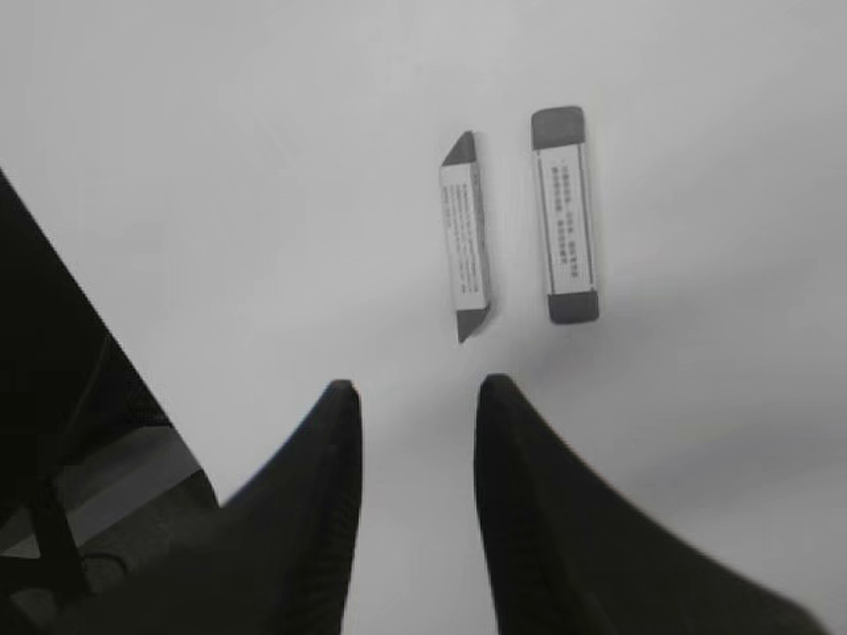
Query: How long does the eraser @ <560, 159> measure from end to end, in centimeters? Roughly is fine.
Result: 7 cm.
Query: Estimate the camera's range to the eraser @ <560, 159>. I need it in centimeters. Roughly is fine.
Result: 19 cm.
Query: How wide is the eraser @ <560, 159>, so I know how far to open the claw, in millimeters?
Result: 14 mm.
